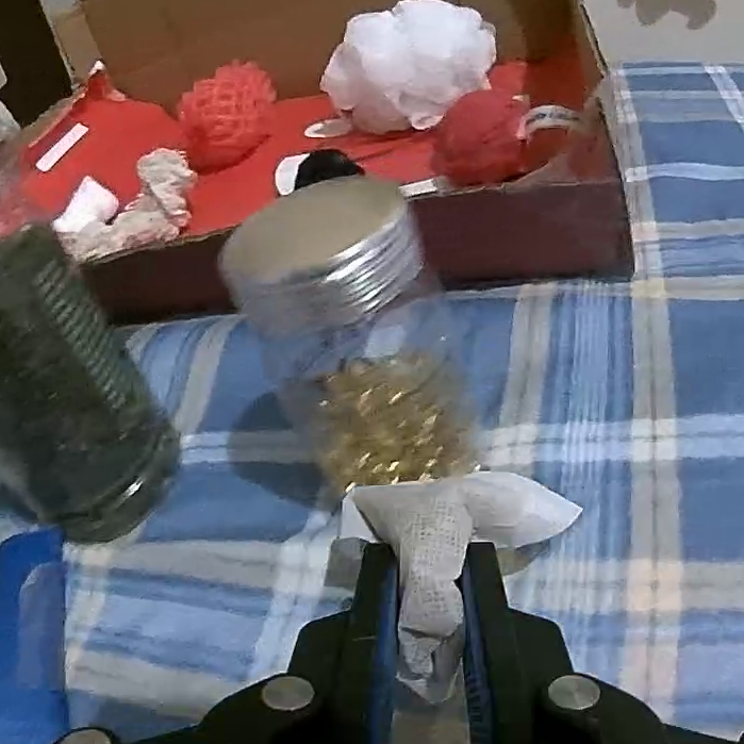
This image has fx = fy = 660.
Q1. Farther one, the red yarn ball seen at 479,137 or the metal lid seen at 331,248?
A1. the red yarn ball

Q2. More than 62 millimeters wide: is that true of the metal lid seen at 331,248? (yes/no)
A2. no

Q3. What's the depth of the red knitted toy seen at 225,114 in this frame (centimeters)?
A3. about 33.3 centimeters

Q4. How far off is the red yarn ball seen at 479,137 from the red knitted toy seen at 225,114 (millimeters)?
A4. about 163 millimeters

